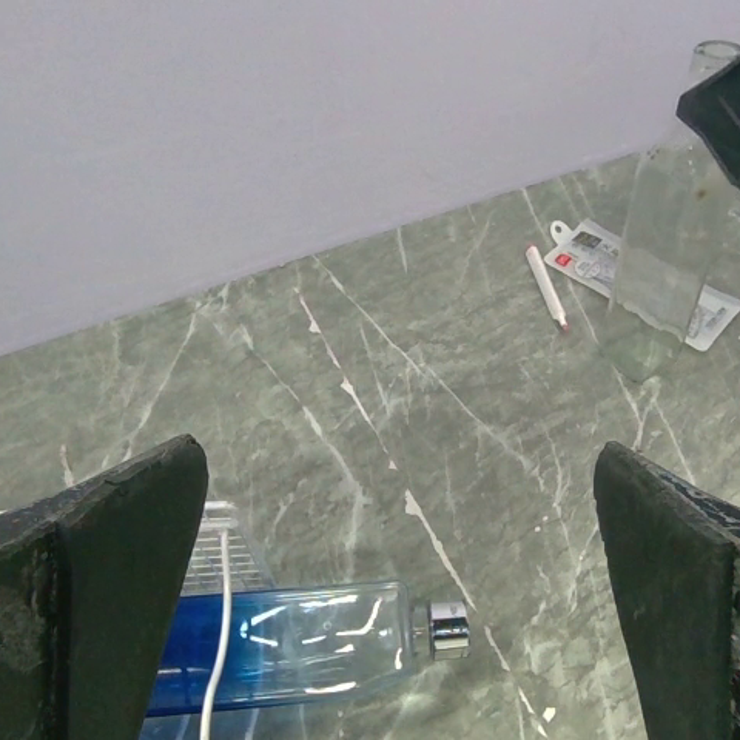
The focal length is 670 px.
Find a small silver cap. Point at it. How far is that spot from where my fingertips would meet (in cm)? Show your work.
Where the fingertips would meet: pixel (398, 452), depth ≈ 14.9 cm
Small silver cap: pixel (447, 612), depth ≈ 38.0 cm
Forward = object depth - fingertip depth = 38.0 - 14.9 = 23.1 cm
Right of the fingertips ≈ 1.9 cm
Down from the fingertips ≈ 11.9 cm
Straight-line distance = √(forward² + right² + down²) = √(23.1² + 1.9² + 11.9²) = 26.1 cm
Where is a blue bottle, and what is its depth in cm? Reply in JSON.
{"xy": [324, 643], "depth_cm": 35.7}
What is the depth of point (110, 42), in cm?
45.1
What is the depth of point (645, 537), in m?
0.116
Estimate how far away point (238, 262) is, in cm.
62.1
